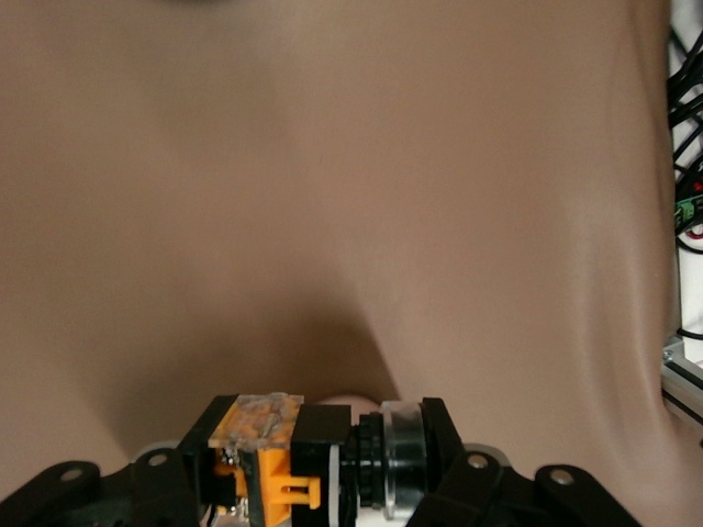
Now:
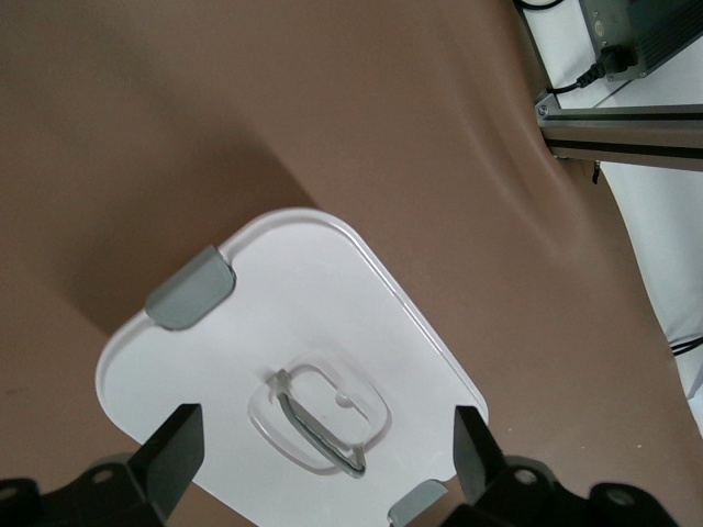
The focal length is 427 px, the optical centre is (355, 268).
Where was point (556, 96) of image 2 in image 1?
[683, 340]
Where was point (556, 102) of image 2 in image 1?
[682, 349]
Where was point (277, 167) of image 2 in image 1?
[372, 354]
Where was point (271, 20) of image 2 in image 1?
[420, 214]
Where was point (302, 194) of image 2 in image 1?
[388, 385]
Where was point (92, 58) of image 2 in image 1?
[221, 211]
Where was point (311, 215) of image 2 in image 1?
hidden
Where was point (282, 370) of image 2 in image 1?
out of view
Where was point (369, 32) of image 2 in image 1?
[517, 247]
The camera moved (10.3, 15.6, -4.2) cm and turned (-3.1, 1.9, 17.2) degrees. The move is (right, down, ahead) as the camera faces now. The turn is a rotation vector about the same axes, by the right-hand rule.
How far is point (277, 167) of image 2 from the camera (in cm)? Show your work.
Same point in image 1: (372, 354)
Lens distortion: small
Corrected for the turn = (372, 354) rotated by (3.1, -1.9, -17.2) degrees = (379, 324)
Disparity in y = 324 - 167 = 157 px
Pixels from centre = 324 - 268 = 56 px
Depth = (focal length * move down - pixels from centre * move ahead) / disparity = (427 * 15.6 - 56 * (-4.2)) / 157 = (6661.2 - (-235.2)) / 157 = 6896.4 / 157 = 43.9 cm
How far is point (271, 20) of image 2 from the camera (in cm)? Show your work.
Same point in image 1: (420, 214)
Lens distortion: small
Corrected for the turn = (420, 214) rotated by (3.1, -1.9, -17.2) degrees = (384, 176)
Disparity in y = 176 - 20 = 156 px
Pixels from centre = 176 - 268 = -92 px
Depth = (focal length * move down - pixels from centre * move ahead) / disparity = (427 * 15.6 - (-92) * (-4.2)) / 156 = (6661.2 - 386.4) / 156 = 6274.8 / 156 = 40.2 cm
